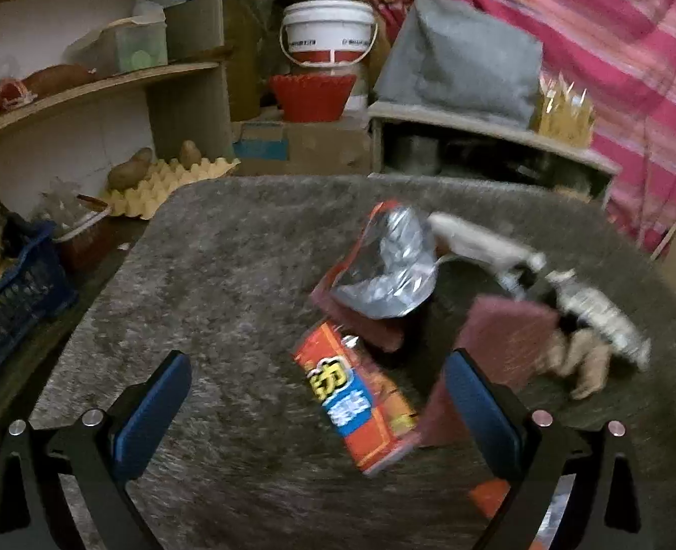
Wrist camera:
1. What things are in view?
Snack wrappers, a silver foil packet, reddish-brown blocks, a yellow egg tray, a white bucket, a red bowl, a blue crate and striped pink fabric are in view.
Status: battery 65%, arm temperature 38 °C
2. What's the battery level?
65%
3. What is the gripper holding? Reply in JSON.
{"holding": null}
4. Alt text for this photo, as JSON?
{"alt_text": "Open gripper over a dark grey surface scattered with wrappers, with cluttered shelves behind"}
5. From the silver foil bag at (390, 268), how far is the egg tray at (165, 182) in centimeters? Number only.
65.7
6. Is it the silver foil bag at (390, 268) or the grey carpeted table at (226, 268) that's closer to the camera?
silver foil bag
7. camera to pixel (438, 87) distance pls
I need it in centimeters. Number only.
74.6
